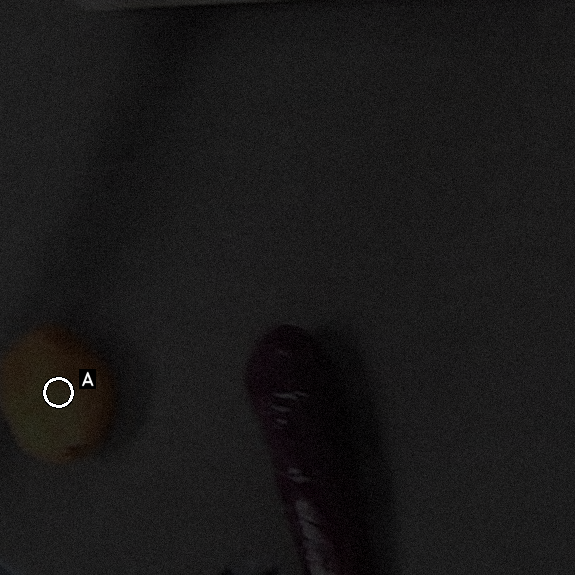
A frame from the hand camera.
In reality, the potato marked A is 6 cm wide.
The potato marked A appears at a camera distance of 51 cm.
